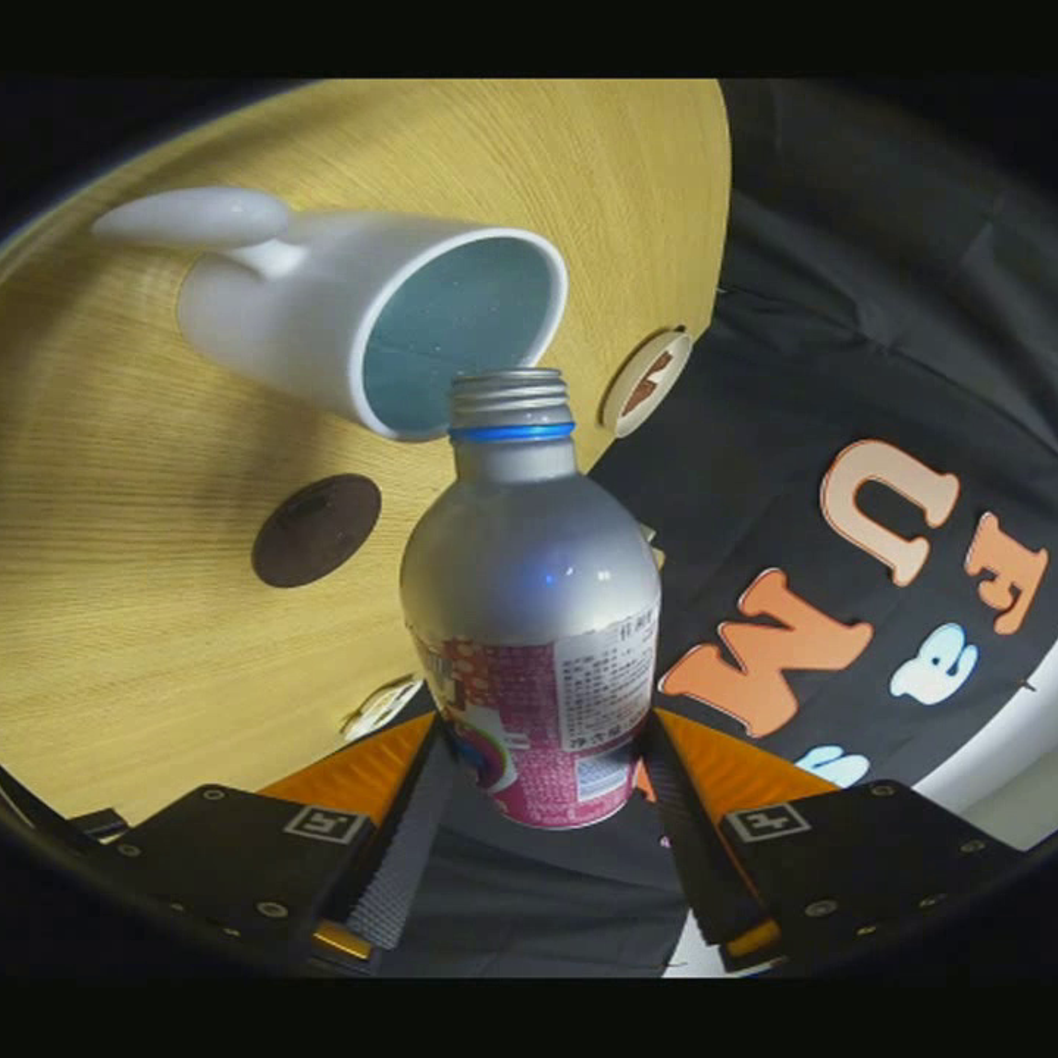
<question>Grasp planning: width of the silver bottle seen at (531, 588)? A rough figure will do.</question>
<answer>about 6 centimetres</answer>
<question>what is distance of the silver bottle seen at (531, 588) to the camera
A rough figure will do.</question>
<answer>about 10 centimetres</answer>
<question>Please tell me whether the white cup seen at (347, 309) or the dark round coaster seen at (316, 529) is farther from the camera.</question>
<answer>the dark round coaster</answer>
